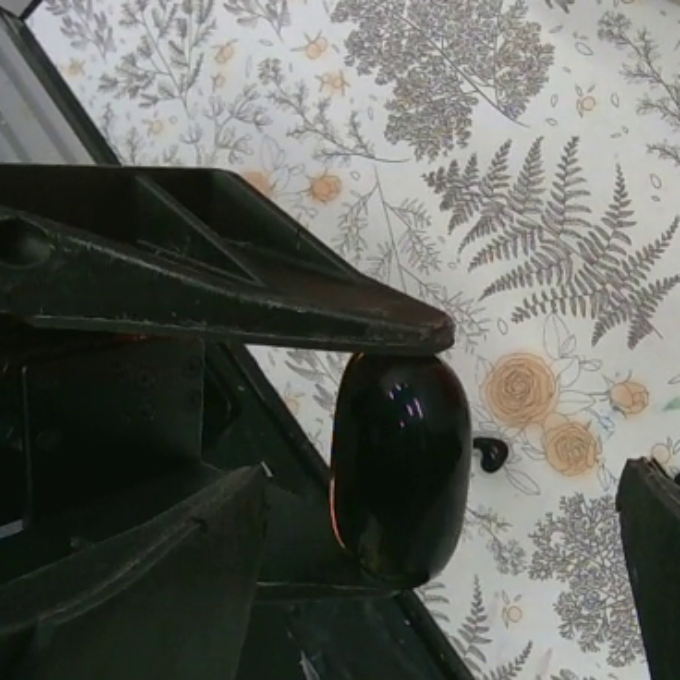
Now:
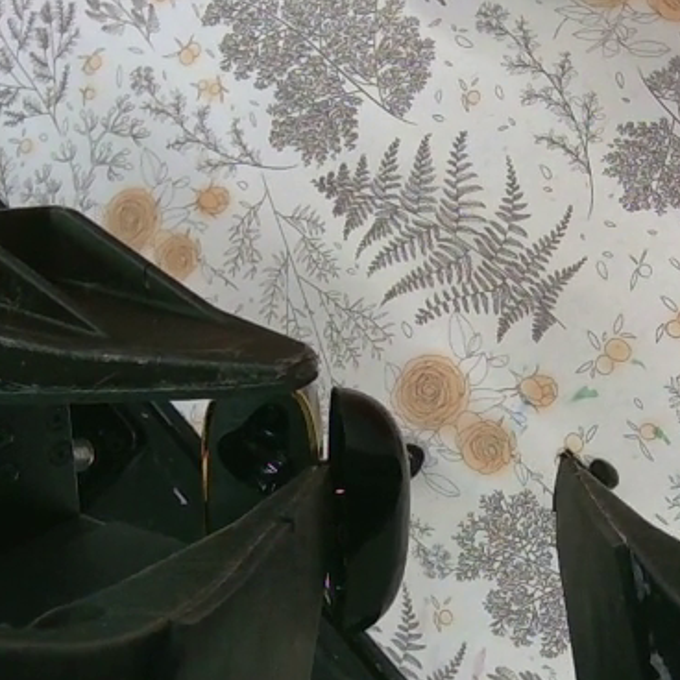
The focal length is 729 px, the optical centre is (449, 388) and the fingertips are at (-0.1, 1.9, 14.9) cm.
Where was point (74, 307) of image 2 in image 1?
[238, 259]
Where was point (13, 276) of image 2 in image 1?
[184, 226]
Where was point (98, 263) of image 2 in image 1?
[253, 224]
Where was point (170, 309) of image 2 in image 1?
[319, 270]
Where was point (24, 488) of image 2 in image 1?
[156, 429]
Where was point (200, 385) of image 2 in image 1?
[349, 338]
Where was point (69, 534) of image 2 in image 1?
[187, 477]
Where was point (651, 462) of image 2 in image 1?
out of view
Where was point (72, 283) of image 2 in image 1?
[228, 240]
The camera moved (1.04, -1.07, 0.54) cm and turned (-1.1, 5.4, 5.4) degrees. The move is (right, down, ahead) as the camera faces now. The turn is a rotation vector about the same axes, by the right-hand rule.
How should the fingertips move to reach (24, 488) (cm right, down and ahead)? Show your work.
In image 1: (156, 429)
Lens distortion: small
Corrected for the turn = (156, 429) rotated by (1.1, -5.4, -5.4) degrees = (78, 448)
Shift in x = 78 - 24 = 54 px
Pixels from centre = 78 - 449 = -371 px
Depth = (focal length * move right - pixels from centre * move ahead) / shift = (729 * 1.04 - (-371) * 0.54) / 54 = (758.16 - (-200.34)) / 54 = 958.5 / 54 = 17.8 cm
Right of the camera = (x - centre x) * depth / focal length = (24 - 449) * 17.8 / 729 = -10.4 cm
Down from the camera = (y - centre y) * depth / focal length = (488 - 388) * 17.8 / 729 = 2.4 cm
Offset = (right, down, depth) - fingertips = (-10.4, 2.4, 17.8) - (-0.1, 1.9, 14.9) = (-10.3, 0.5, 2.9) cm
Is that point where the fingertips would close? no
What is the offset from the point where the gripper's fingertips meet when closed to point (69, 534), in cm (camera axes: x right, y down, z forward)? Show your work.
In image 1: (187, 477)
Lens distortion: small
Corrected for the turn = (187, 477) rotated by (1.1, -5.4, -5.4) degrees = (117, 494)
Shift in x = 117 - 69 = 48 px
Pixels from centre = 117 - 449 = -332 px
Depth = (focal length * move right - pixels from centre * move ahead) / shift = (729 * 1.04 - (-332) * 0.54) / 48 = (758.16 - (-179.28)) / 48 = 937.44 / 48 = 19.5 cm
Right of the camera ≈ -10.3 cm
Down from the camera ≈ 4.0 cm
Offset = (right, down, depth) - fingertips = (-10.3, 4.0, 19.5) - (-0.1, 1.9, 14.9) = (-10.2, 2.1, 4.6) cm
Is that point where the fingertips would close? no
